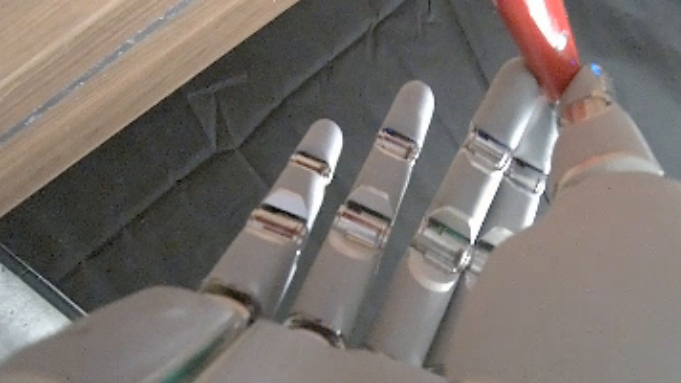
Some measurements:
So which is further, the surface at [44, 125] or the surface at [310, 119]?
the surface at [310, 119]

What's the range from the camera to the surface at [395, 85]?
approx. 0.703 meters

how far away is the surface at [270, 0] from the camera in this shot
approx. 0.596 meters

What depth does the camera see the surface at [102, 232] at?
approx. 0.780 meters

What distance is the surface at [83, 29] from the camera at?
approx. 0.373 meters

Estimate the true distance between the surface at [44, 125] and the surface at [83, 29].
approx. 0.178 meters

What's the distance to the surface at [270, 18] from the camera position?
approx. 0.673 meters

